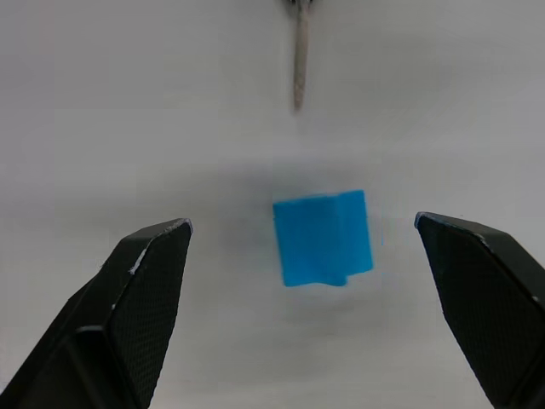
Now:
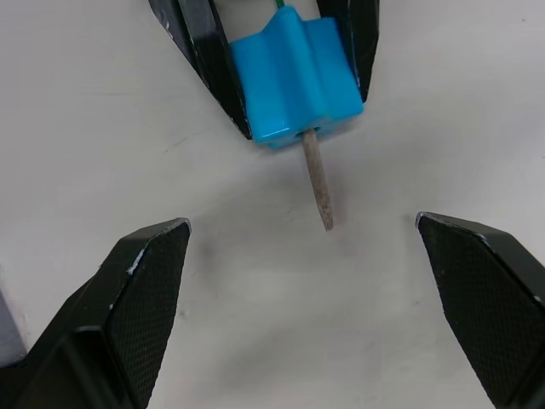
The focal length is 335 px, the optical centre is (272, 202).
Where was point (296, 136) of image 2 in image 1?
moved
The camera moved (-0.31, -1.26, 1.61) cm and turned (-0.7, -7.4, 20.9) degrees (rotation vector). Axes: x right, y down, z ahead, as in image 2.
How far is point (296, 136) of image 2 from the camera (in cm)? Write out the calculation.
Same point in image 1: it moved, so can't triangulate
Depth ≈ 10.7 cm
